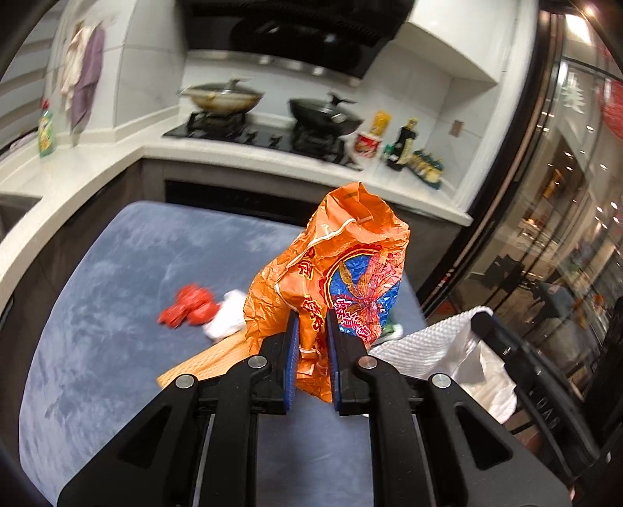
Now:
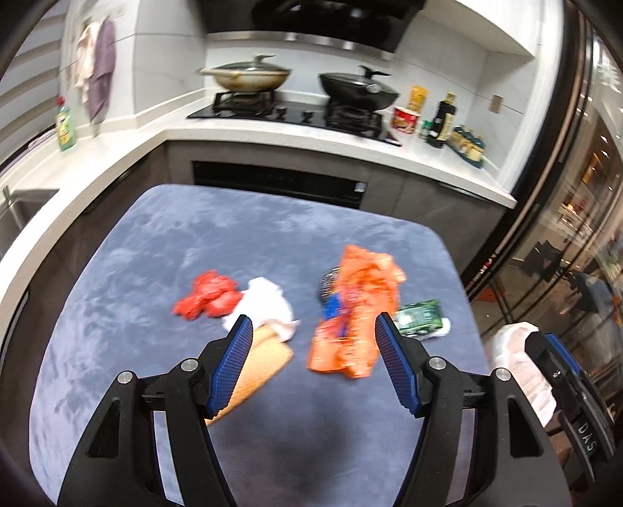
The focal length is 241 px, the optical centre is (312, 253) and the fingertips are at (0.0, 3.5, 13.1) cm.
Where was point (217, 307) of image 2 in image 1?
[198, 316]
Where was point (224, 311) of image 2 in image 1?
[205, 320]
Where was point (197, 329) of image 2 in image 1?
[180, 336]
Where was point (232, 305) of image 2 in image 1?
[211, 315]
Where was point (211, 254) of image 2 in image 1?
[189, 270]
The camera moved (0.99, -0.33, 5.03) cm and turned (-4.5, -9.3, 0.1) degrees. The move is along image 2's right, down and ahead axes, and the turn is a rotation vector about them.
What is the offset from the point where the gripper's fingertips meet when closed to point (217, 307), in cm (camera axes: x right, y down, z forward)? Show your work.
Match in image 1: (198, 316)
Lens distortion: too large to triangulate
Depth by eye ≈ 26.4 cm
Right of the camera ≈ -11.2 cm
Down from the camera ≈ 6.4 cm
From the fingertips = (right, down, depth) - fingertips = (-11.2, 6.4, 26.4) - (0.0, 3.5, 13.1) = (-11.2, 2.9, 13.3) cm
Is that point where the fingertips would close? no
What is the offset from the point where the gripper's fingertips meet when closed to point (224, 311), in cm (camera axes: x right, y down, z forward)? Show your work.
Match in image 1: (205, 320)
Lens distortion: too large to triangulate
Depth by eye ≈ 26.9 cm
Right of the camera ≈ -10.5 cm
Down from the camera ≈ 7.0 cm
From the fingertips = (right, down, depth) - fingertips = (-10.5, 7.0, 26.9) - (0.0, 3.5, 13.1) = (-10.5, 3.5, 13.8) cm
Is that point where the fingertips would close? no
